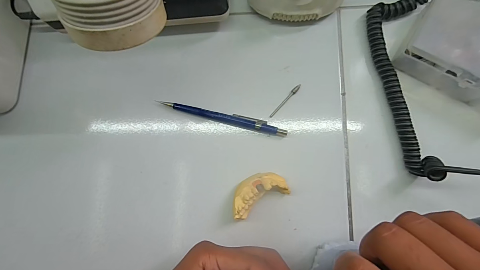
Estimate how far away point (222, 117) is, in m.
0.241
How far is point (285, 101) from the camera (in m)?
0.243
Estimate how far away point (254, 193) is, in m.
0.214
